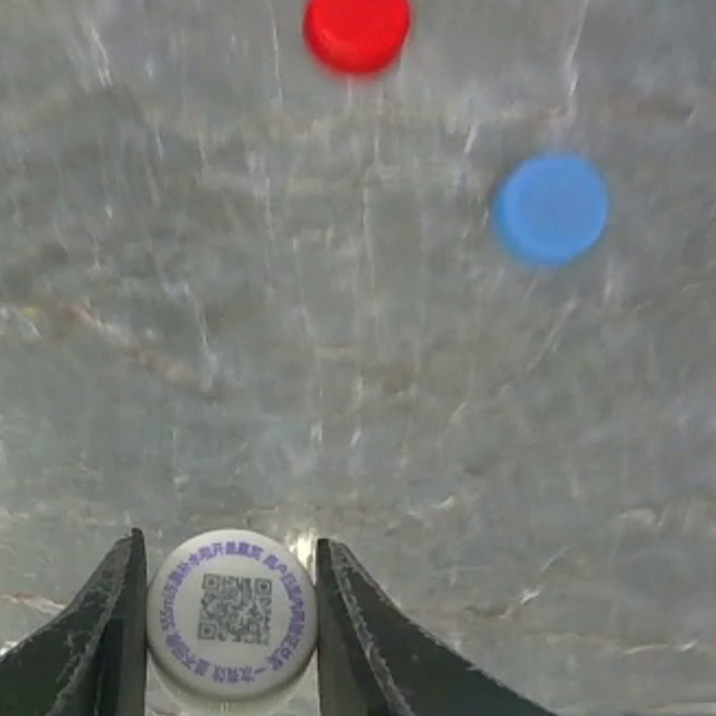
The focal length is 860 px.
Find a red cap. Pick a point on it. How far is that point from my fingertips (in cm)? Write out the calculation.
Where the fingertips would meet: pixel (236, 561), depth ≈ 14.9 cm
Red cap: pixel (355, 12), depth ≈ 25.4 cm
Forward = object depth - fingertip depth = 25.4 - 14.9 = 10.5 cm
Right of the fingertips ≈ 3.4 cm
Down from the fingertips ≈ -14.9 cm
Straight-line distance = √(forward² + right² + down²) = √(10.5² + 3.4² + (-14.9)²) = 18.5 cm
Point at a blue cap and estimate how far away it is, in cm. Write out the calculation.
Position in the image: (550, 204)
Edges: (510, 252), (594, 168)
Size in pixels = √((594 - 510)² + (252 - 168)²) = 119 px
True size ≈ 3.5 cm
Depth = focal length · true size / size in pixels = 860 · 3.5 / 119 = 25.3 cm
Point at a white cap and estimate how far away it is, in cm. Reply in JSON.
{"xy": [231, 609], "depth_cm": 11.7}
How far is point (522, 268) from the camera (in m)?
0.265
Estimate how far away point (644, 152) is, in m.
0.268
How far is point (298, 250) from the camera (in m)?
0.262
